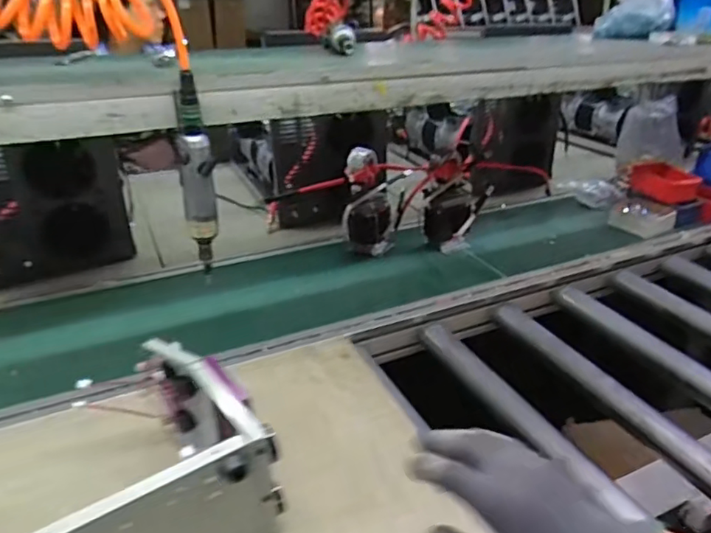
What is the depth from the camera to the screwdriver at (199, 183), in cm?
73.3
